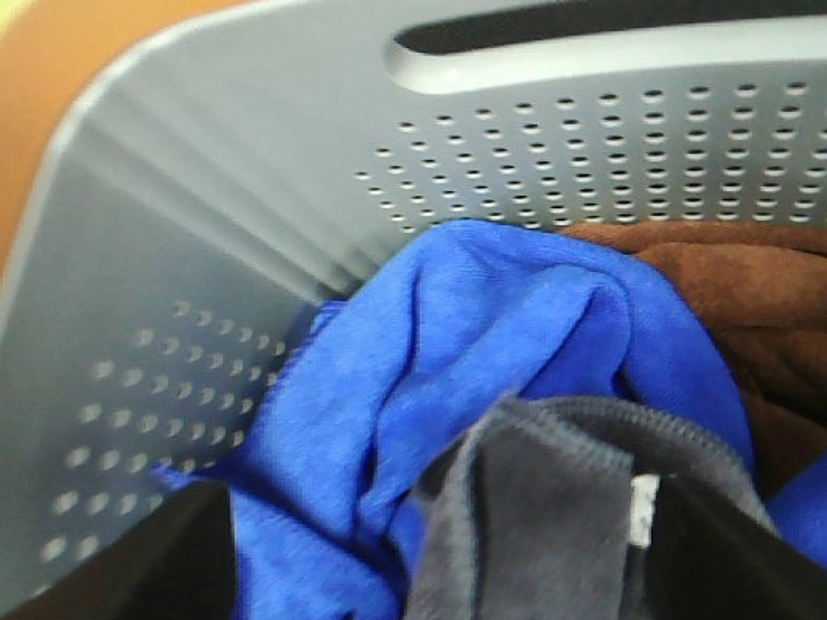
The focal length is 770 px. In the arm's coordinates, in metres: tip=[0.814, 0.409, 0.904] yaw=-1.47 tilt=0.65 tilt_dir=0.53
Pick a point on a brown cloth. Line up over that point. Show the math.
Brown cloth: pixel (784, 320)
Where the gripper would land: (475, 529)
Offset right in the image ≈ 0.071 m
Offset up in the image ≈ 0.059 m
Image right, in the arm's axes = (cos(yaw), sin(yaw)) = (cos(-1.47), sin(-1.47)) = (0.101, -0.995)
Image up, in the arm's axes = (-sin(yaw), cos(yaw)) = (0.995, 0.101)
Move = offset right × image right + offset up × image up = 0.071 × (0.101, -0.995) + 0.059 × (0.995, 0.101) = (0.066, -0.065) m
Target = tip + move = (0.814, 0.409) + (0.066, -0.065) = (0.880, 0.344) m
Length of the move = √(0.066² + (-0.065)²) = 0.093 m
Lined up already (within 0.02 m)? 0.093 ≥ 0.02, so no
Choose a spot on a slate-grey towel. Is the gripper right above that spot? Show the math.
Slate-grey towel: pixel (541, 591)
Where the gripper would land: (475, 529)
Offset right in the image ≈ 0.011 m
Offset up in the image ≈ -0.011 m
Image right, in the arm's axes = (cos(yaw), sin(yaw)) = (cos(-1.47), sin(-1.47)) = (0.101, -0.995)
Image up, in the arm's axes = (-sin(yaw), cos(yaw)) = (0.995, 0.101)
Move = offset right × image right + offset up × image up = 0.011 × (0.101, -0.995) + (-0.011) × (0.995, 0.101) = (-0.010, -0.012) m
Target = tip + move = (0.814, 0.409) + (-0.010, -0.012) = (0.804, 0.397) m
Length of the move = √((-0.010)² + (-0.012)²) = 0.016 m
Lined up (within 0.02 m)? 0.016 < 0.02, so yes
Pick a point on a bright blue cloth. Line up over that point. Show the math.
Bright blue cloth: pixel (459, 351)
Where the gripper would land: (475, 529)
Offset right in the image ≈ -0.021 m
Offset up in the image ≈ 0.048 m
Image right, in the arm's axes = (cos(yaw), sin(yaw)) = (cos(-1.47), sin(-1.47)) = (0.101, -0.995)
Image up, in the arm's axes = (-sin(yaw), cos(yaw)) = (0.995, 0.101)
Move = offset right × image right + offset up × image up = -0.021 × (0.101, -0.995) + 0.048 × (0.995, 0.101) = (0.046, 0.026) m
Target = tip + move = (0.814, 0.409) + (0.046, 0.026) = (0.860, 0.435) m
Length of the move = √(0.046² + 0.026²) = 0.053 m
Lined up already (within 0.02 m)? 0.053 ≥ 0.02, so no
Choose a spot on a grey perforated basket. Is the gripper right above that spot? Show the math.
Grey perforated basket: pixel (238, 196)
Where the gripper would land: (475, 529)
Offset right in the image ≈ -0.074 m
Offset up in the image ≈ 0.086 m
Image right, in the arm's axes = (cos(yaw), sin(yaw)) = (cos(-1.47), sin(-1.47)) = (0.101, -0.995)
Image up, in the arm's axes = (-sin(yaw), cos(yaw)) = (0.995, 0.101)
Move = offset right × image right + offset up × image up = -0.074 × (0.101, -0.995) + 0.086 × (0.995, 0.101) = (0.078, 0.082) m
Target = tip + move = (0.814, 0.409) + (0.078, 0.082) = (0.892, 0.491) m
Length of the move = √(0.078² + 0.082²) = 0.113 m
Lined up (within 0.02 m)? 0.113 ≥ 0.02, so no
